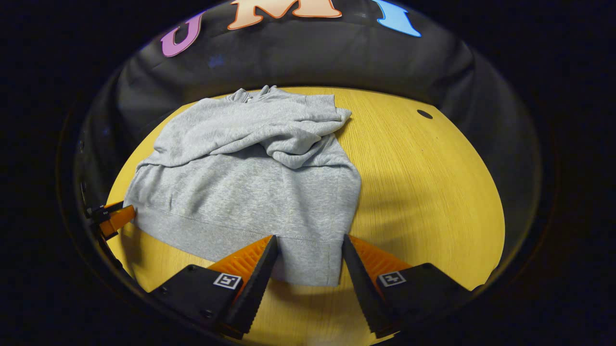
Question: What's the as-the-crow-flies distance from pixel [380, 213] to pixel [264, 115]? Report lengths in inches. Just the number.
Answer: 10.6

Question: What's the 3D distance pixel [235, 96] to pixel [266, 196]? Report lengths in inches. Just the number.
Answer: 16.1

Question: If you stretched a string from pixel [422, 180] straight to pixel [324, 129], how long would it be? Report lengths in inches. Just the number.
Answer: 6.9

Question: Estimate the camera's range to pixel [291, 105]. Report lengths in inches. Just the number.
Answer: 10.8

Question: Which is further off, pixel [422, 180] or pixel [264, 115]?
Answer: pixel [264, 115]

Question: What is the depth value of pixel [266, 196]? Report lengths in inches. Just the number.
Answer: 6.9

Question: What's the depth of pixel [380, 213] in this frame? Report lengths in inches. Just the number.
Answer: 6.4

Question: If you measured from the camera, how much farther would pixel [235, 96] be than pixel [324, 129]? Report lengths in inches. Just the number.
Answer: 6.4

